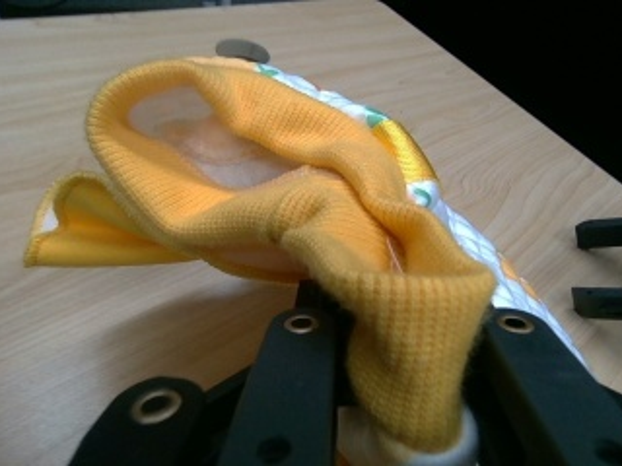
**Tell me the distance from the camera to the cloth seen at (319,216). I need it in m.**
The cloth seen at (319,216) sits about 0.085 m away.

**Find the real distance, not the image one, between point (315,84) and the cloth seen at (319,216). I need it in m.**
They're about 0.336 m apart.

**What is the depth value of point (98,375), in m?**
That's 0.199 m.

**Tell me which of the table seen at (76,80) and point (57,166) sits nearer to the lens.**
Point (57,166), I think.

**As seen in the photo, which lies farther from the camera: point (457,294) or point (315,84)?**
Point (315,84), I'd say.

